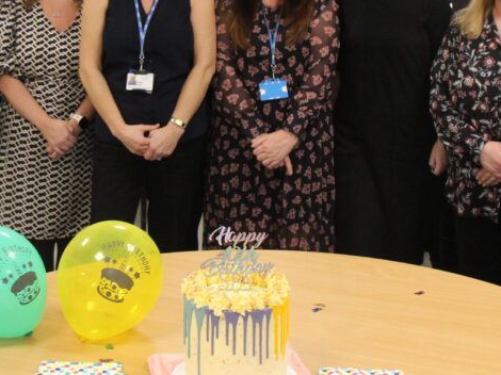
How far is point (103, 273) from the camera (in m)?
2.00
